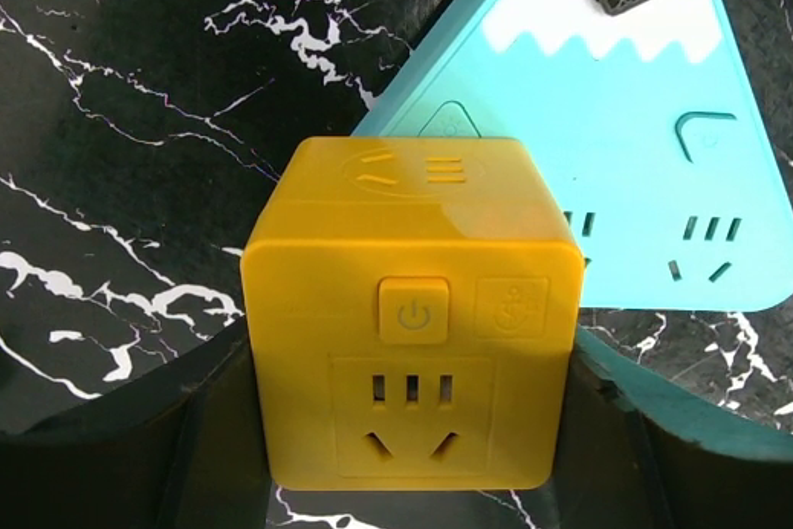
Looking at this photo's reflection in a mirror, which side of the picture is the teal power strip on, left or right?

left

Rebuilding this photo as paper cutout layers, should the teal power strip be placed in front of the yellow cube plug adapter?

no

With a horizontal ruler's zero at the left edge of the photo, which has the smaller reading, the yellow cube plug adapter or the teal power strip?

the yellow cube plug adapter

